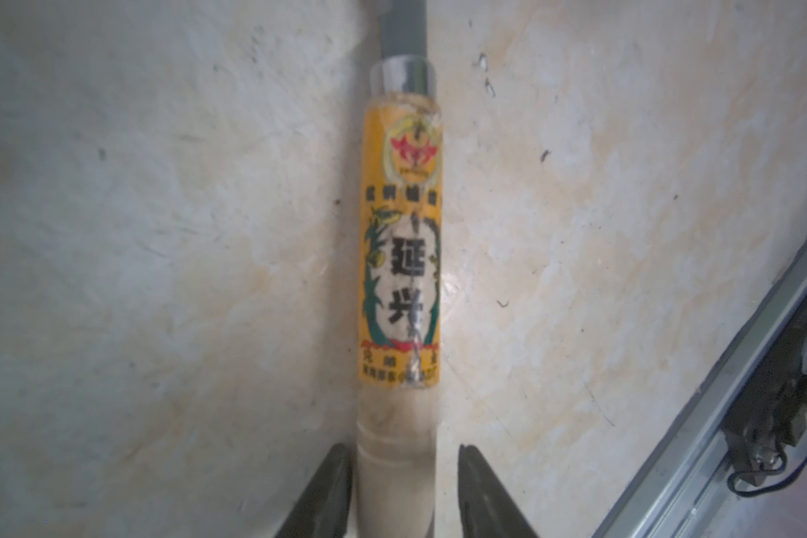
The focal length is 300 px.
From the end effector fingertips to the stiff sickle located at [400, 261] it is 6 cm.
